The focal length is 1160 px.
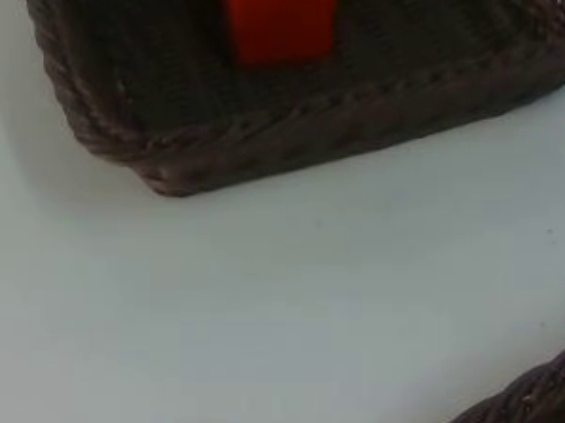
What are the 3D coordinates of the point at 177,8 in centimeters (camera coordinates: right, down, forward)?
(-5.7, -11.0, 62.4)

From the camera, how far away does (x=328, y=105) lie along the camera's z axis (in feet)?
1.701

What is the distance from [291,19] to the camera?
576mm

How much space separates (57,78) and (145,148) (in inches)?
2.19

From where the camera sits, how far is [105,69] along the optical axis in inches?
23.18

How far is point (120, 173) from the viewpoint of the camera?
0.577 metres

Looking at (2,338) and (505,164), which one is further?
(505,164)

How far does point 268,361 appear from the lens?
0.519 m

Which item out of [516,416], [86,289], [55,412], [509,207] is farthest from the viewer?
[509,207]

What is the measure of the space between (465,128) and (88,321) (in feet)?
0.716

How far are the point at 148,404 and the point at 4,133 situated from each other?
17.3cm

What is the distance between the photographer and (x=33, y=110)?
60.0 centimetres

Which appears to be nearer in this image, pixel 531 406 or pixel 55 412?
pixel 531 406

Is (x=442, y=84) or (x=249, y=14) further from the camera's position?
(x=249, y=14)

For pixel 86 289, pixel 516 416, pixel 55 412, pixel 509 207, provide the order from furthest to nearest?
pixel 509 207, pixel 86 289, pixel 55 412, pixel 516 416

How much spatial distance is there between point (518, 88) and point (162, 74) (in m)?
0.178

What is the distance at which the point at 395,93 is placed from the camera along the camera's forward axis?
523 millimetres

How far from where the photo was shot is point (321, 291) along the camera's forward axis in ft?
1.776

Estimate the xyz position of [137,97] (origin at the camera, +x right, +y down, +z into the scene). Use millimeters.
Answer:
(-74, -58, 585)

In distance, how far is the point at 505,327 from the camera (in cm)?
53.5

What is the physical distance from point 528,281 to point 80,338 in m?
0.208

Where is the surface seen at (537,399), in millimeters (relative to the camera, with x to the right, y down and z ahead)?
(95, 70, 445)
